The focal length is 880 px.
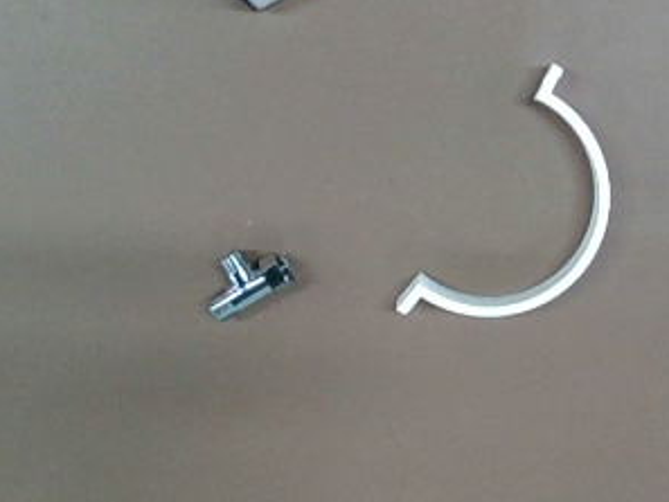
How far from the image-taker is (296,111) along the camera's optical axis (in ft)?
1.94

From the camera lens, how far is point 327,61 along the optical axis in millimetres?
583

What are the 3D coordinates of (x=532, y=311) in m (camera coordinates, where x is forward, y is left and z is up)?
(0.594, -0.137, -0.042)

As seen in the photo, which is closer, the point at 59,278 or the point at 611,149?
the point at 611,149

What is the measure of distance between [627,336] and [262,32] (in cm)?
32.3

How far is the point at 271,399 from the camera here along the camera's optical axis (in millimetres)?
628

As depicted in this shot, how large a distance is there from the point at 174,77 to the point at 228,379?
0.21m

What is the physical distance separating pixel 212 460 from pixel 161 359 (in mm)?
81

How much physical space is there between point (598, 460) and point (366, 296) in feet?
0.66

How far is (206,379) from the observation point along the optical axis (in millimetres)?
631

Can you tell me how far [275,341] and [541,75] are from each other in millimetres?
257

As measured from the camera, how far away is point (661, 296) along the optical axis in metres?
0.58

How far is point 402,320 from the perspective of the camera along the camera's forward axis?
0.61 meters

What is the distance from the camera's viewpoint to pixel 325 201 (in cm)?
59.9

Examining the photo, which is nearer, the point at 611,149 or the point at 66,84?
the point at 611,149

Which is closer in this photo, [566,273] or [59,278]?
[566,273]

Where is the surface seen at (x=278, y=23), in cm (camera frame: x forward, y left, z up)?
(58.3, 3.6, 15.1)

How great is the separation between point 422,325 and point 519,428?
101mm

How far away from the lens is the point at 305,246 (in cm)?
60.6

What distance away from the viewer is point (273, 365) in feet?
2.04

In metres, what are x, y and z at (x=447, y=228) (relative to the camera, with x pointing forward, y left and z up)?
(0.592, -0.077, 0.015)
